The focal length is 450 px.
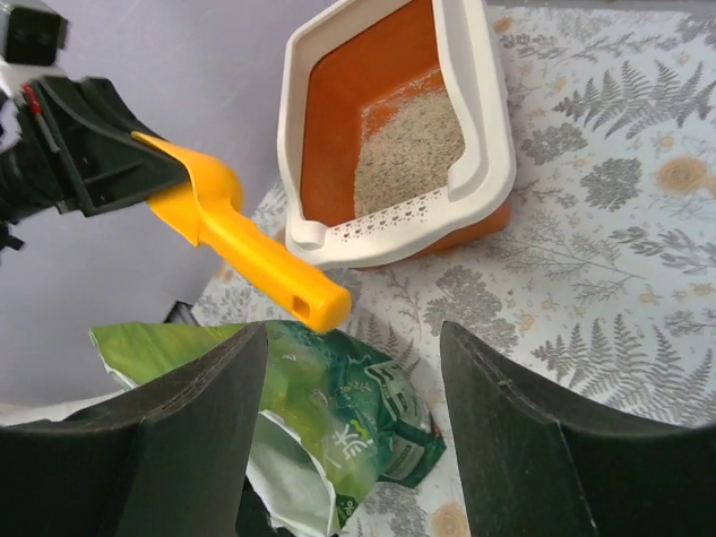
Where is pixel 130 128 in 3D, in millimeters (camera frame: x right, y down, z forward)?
(-171, -106, 333)

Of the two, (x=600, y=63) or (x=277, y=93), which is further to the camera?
(x=277, y=93)

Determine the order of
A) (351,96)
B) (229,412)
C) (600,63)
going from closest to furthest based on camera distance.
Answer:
(229,412) → (600,63) → (351,96)

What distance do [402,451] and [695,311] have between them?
29.2cm

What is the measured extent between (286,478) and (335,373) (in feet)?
0.342

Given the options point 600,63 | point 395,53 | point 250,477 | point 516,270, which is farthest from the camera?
point 395,53

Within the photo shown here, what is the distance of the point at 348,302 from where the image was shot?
22.4 centimetres

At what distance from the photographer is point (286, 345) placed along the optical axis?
17.05 inches

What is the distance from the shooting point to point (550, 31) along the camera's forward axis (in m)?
0.587

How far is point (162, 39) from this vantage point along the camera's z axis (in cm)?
68.4

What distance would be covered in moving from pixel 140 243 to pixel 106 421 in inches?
32.15

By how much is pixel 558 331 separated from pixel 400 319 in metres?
0.189

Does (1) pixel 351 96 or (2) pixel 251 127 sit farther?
(2) pixel 251 127

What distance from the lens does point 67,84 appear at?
320mm

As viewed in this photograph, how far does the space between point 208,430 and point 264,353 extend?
0.054 m

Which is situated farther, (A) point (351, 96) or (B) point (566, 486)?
(A) point (351, 96)

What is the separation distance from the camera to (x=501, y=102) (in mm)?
451

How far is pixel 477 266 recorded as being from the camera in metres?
0.523

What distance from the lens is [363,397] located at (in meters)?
0.425

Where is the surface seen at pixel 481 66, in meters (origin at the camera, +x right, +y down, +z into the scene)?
(0.132, -0.216, 0.474)

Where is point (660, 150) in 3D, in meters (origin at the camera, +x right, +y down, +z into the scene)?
(0.306, -0.119, 0.447)

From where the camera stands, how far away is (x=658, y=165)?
1.452 ft

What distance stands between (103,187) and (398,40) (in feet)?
1.606
